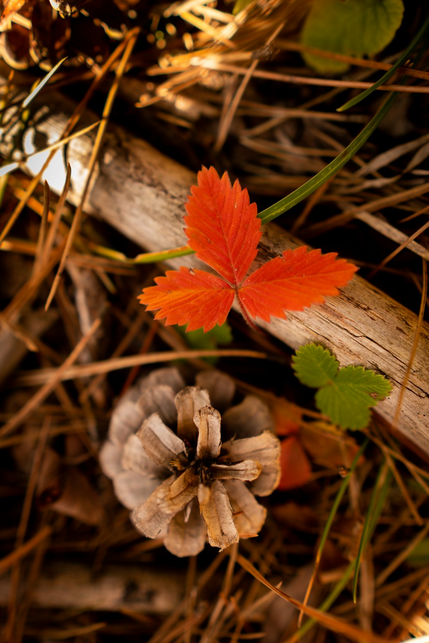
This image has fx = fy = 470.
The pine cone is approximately 54 mm in width.
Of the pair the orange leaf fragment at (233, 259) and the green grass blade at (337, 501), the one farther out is the green grass blade.
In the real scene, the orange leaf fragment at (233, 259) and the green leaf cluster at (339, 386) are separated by 49 mm, point to point.
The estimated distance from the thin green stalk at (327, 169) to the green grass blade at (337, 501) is 103 mm.
